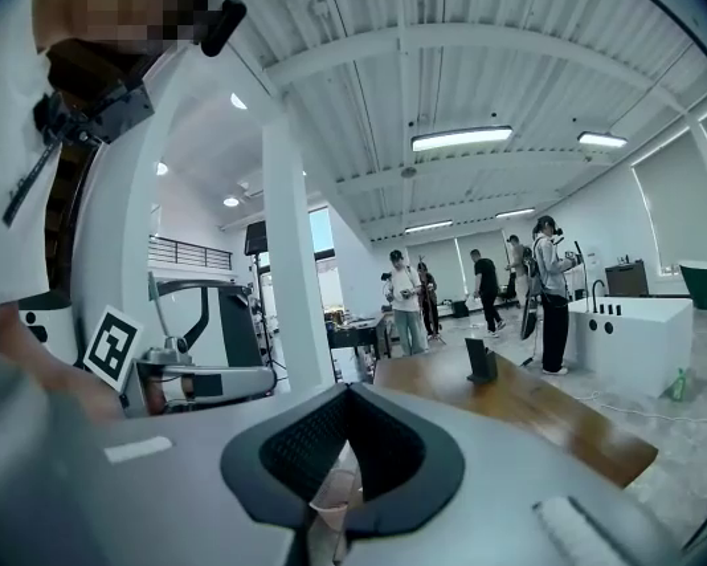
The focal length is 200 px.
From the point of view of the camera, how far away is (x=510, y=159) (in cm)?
227.1

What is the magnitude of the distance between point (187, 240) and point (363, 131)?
6575mm

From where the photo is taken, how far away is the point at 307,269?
1244 mm

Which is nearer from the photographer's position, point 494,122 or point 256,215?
point 494,122

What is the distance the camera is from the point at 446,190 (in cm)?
350.3

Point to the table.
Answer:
[546,414]

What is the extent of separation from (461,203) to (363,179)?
2610mm

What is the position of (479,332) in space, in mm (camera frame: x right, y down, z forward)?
(2495, 959, 3509)

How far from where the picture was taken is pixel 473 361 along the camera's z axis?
0.667 m

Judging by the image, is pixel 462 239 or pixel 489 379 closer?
pixel 489 379

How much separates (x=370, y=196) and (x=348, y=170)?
3.284 ft

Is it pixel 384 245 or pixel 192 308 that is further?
pixel 384 245

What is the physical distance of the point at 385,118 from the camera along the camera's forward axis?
180.1 centimetres

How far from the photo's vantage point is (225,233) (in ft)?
23.411

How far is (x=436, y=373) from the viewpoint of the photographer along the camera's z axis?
2.586 ft

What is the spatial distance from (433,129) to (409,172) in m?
0.607

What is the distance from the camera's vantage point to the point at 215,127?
2.645m

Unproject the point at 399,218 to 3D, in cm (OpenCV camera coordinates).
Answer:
(104.9, -148.9, 440.6)
